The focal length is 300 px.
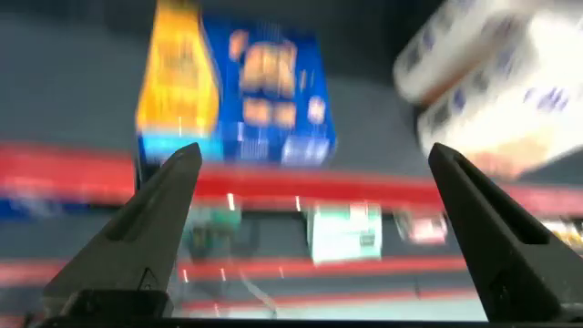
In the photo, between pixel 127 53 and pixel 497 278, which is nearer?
pixel 497 278

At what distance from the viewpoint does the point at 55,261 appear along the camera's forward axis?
1.729 ft

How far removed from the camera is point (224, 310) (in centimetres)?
85.6

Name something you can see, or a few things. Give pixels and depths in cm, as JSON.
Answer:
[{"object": "white pack", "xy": [496, 82], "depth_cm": 26.0}]

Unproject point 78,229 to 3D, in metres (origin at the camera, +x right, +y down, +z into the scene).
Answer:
(-0.394, 0.121, 0.556)

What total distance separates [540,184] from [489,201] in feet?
1.235

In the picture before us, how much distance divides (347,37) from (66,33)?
304 millimetres

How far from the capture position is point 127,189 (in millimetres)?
242

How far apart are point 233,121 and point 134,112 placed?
0.097 meters

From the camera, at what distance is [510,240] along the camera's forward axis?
7.7cm

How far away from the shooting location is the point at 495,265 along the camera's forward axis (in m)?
0.082

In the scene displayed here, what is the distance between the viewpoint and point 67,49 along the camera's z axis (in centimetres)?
26.7

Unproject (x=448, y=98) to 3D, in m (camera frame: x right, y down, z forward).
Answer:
(0.166, -0.068, 0.312)

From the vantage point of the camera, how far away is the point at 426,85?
0.361 meters

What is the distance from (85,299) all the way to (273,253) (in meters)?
0.625

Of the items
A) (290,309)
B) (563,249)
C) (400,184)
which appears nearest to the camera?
(563,249)

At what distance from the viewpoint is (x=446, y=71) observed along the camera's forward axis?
339 mm

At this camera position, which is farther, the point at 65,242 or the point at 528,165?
the point at 65,242
